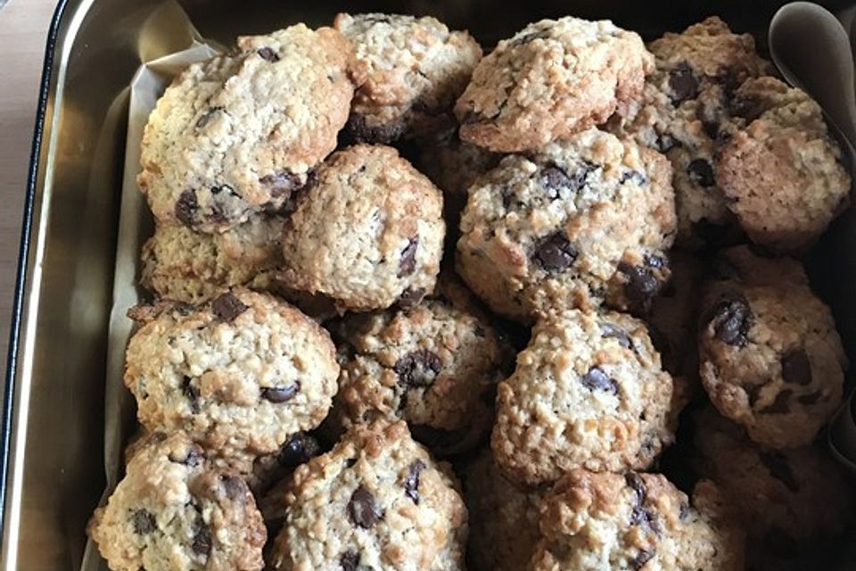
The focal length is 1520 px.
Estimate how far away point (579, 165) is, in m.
0.407
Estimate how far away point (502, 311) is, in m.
0.424
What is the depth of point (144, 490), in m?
0.386
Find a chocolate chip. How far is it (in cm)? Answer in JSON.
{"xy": [731, 319], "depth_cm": 40.0}
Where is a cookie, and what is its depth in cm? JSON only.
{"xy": [695, 119], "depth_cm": 42.3}
